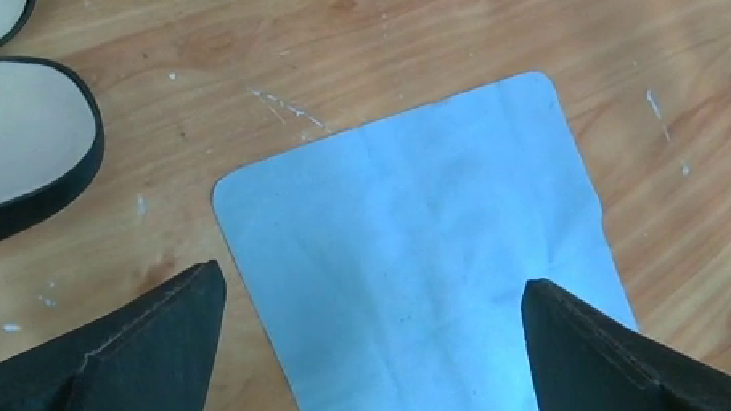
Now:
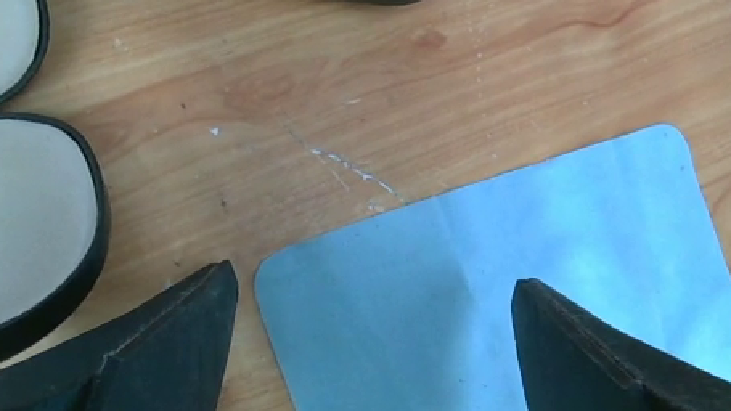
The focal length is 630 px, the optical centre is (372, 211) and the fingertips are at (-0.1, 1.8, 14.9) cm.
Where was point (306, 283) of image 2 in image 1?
[254, 198]
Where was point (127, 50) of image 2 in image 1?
[95, 10]
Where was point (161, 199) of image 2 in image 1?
[131, 131]
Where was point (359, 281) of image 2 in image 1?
[298, 196]
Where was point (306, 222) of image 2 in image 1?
[251, 149]
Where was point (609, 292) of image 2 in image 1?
[502, 206]
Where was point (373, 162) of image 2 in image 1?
[304, 101]
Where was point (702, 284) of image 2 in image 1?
[573, 198]
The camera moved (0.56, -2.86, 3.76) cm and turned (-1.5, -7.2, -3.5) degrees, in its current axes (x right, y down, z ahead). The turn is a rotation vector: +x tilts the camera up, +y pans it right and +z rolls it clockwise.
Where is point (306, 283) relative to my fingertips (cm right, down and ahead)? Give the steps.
Match in image 1: (254, 198)
Lens distortion: small
Without the rotation = (254, 198) rotated by (1.5, 7.2, 3.5) degrees = (336, 177)
Parallax in y = 177 - 283 = -106 px
Pixels from centre = 177 - 211 = -34 px
Depth = (focal length × move down - pixels from centre × move ahead) / parallax = (630 × (-2.86) - (-34) × 3.76) / (-106) = (-1801.8 - (-127.84)) / (-106) = -1673.96 / (-106) = 15.8 cm
Right of the camera = (x - centre x) × depth / focal length = (306 - 372) × 15.8 / 630 = -1.7 cm
Down from the camera = (y - centre y) × depth / focal length = (283 - 211) × 15.8 / 630 = 1.8 cm
Offset = (right, down, depth) - fingertips = (-1.7, 1.8, 15.8) - (-0.1, 1.8, 14.9) = (-1.6, 0.0, 0.9) cm
Would the fingertips close on that exact spot? maybe
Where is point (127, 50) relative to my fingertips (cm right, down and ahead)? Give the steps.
Match in image 1: (95, 10)
Lens distortion: small
Without the rotation = (95, 10) rotated by (1.5, 7.2, 3.5) degrees = (196, -13)
Parallax in x = 196 - 127 = 69 px
Pixels from centre = 196 - 372 = -176 px
Depth = (focal length × move right - pixels from centre × move ahead) / parallax = (630 × 0.56 - (-176) × 3.76) / 69 = (352.8 - (-661.76)) / 69 = 1014.56 / 69 = 14.7 cm
Right of the camera = (x - centre x) × depth / focal length = (127 - 372) × 14.7 / 630 = -5.7 cm
Down from the camera = (y - centre y) × depth / focal length = (50 - 211) × 14.7 / 630 = -3.8 cm
Offset = (right, down, depth) - fingertips = (-5.7, -3.8, 14.7) - (-0.1, 1.8, 14.9) = (-5.6, -5.6, -0.2) cm
Would the fingertips close on that exact spot? no
